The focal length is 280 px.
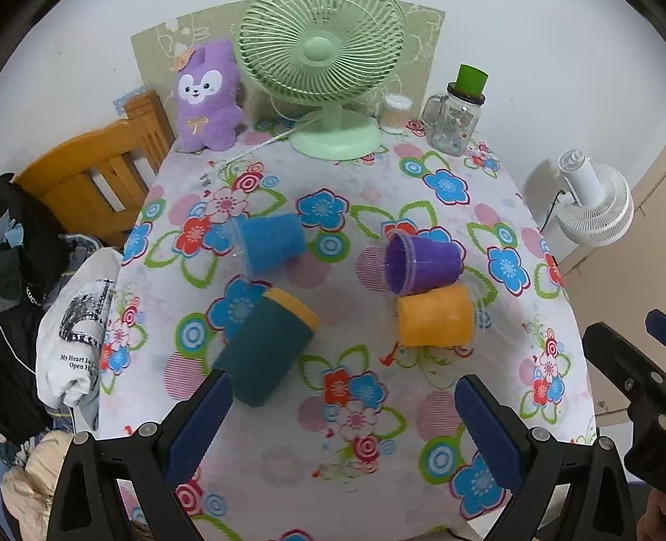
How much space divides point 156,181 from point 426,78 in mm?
605

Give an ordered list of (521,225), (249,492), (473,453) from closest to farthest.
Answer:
(249,492) < (473,453) < (521,225)

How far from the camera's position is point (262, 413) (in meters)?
0.260

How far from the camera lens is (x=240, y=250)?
29.2cm

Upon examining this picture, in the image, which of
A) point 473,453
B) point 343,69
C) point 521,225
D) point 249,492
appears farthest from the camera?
point 521,225

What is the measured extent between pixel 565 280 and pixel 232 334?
1.607m

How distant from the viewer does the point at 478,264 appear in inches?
14.26

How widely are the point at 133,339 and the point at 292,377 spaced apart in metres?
0.230

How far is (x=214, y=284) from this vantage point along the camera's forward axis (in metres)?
0.336

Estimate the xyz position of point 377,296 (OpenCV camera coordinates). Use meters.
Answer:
(0.055, 0.031, 0.333)

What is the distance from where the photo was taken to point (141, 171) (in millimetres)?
581

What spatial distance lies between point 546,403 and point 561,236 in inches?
47.54

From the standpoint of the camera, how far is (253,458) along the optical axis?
0.764ft

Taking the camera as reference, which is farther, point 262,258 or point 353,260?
point 353,260

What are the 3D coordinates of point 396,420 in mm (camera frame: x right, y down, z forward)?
(69, 161, 258)

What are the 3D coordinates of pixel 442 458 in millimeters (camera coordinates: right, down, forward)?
(121, 207, 233)

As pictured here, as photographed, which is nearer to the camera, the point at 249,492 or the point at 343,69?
the point at 249,492

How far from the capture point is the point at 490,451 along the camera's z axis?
0.224 ft

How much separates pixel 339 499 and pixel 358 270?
27.7cm

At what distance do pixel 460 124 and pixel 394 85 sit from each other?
7.03 inches

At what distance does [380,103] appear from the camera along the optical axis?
1.724 ft

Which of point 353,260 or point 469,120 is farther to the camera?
point 469,120

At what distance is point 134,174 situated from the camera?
0.563 meters
